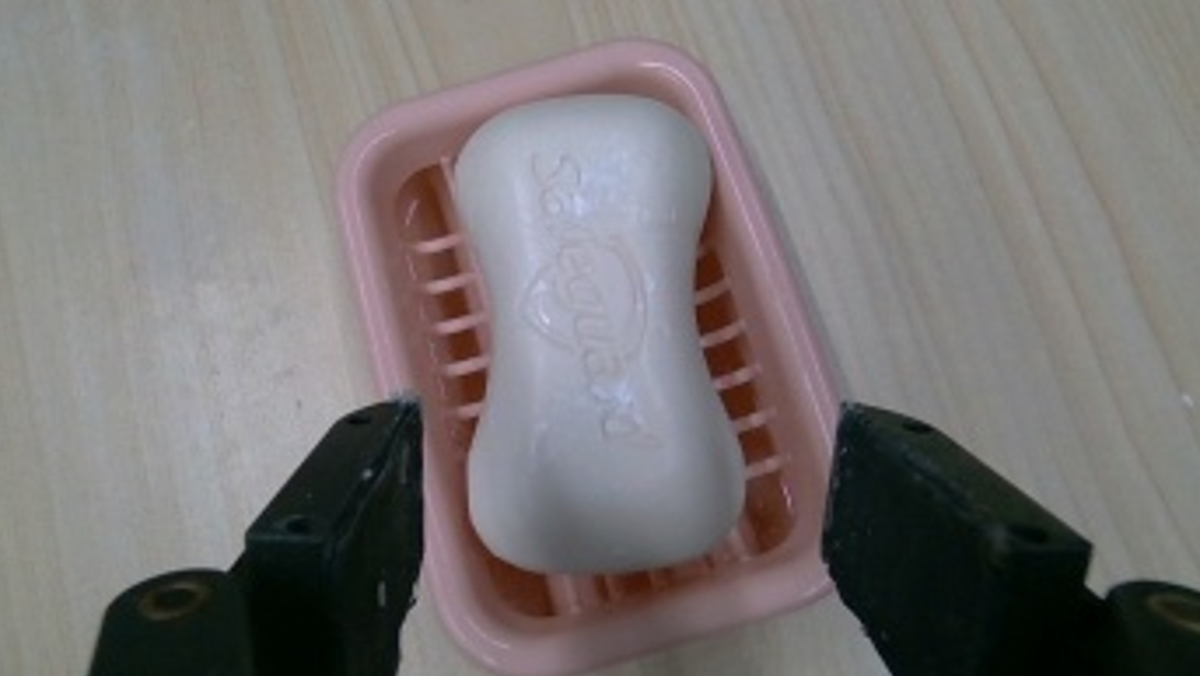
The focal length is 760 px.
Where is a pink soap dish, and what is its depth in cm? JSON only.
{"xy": [390, 169], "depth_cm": 15.8}
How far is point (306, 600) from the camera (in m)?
0.068
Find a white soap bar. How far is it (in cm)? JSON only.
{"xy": [593, 355], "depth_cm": 13.0}
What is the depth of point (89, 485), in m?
0.183
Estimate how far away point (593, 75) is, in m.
0.158
